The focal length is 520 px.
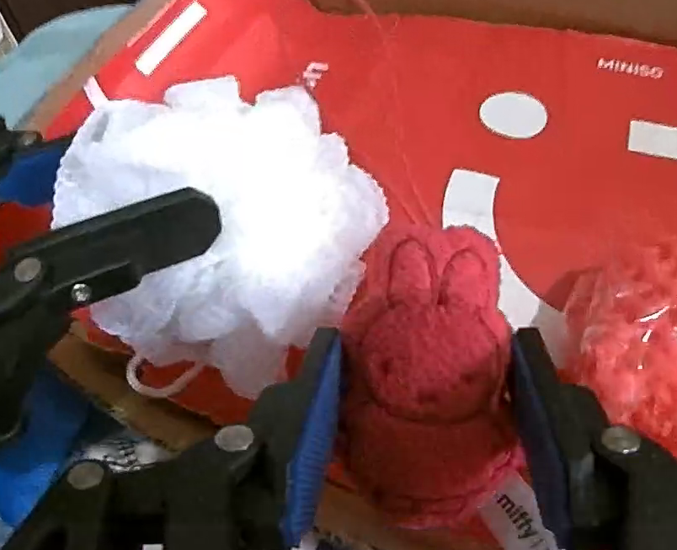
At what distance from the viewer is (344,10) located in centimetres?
30.5

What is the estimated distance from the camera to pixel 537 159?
20.4 centimetres

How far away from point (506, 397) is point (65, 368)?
144mm

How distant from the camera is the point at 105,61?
0.787 ft

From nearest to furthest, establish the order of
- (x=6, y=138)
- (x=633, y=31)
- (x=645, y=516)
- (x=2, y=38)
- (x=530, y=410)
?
1. (x=645, y=516)
2. (x=530, y=410)
3. (x=6, y=138)
4. (x=633, y=31)
5. (x=2, y=38)

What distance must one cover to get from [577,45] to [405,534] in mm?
250

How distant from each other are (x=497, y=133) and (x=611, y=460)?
17.7cm

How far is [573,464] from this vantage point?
0.071 m

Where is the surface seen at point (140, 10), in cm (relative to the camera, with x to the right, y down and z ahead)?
(-11.7, -14.1, 24.6)

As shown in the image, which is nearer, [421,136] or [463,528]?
[463,528]

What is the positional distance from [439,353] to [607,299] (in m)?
0.047

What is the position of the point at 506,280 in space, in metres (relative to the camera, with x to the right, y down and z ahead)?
(0.060, 0.002, 0.177)

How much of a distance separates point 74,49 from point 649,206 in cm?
51.5

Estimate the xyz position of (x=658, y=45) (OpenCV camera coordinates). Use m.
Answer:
(0.170, -0.122, 0.218)

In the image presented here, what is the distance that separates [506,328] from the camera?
0.369 feet

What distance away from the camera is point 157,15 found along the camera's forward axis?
257 millimetres

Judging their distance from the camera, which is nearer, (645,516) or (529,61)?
(645,516)

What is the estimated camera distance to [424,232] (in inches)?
4.93

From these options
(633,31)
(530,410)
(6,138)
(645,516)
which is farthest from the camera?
(633,31)

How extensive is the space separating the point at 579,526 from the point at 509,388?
0.048 meters

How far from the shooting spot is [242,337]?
0.449 feet

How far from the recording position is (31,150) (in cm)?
13.4

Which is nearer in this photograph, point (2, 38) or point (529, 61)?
point (529, 61)
